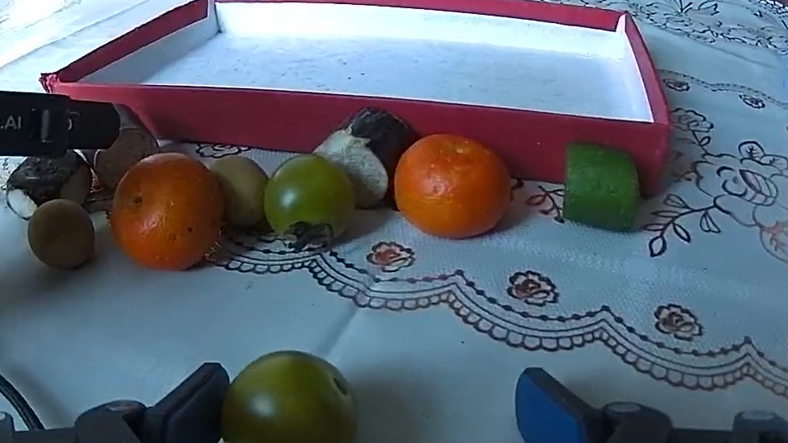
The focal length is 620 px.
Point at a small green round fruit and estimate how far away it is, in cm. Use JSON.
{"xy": [288, 410], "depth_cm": 12.3}
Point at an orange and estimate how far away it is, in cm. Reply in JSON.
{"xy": [453, 186], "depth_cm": 22.0}
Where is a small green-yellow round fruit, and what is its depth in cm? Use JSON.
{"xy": [59, 235], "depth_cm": 21.6}
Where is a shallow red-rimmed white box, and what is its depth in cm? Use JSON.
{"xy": [274, 68], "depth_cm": 39.2}
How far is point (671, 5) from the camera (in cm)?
54.6
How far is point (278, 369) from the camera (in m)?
0.127
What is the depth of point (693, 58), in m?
0.407
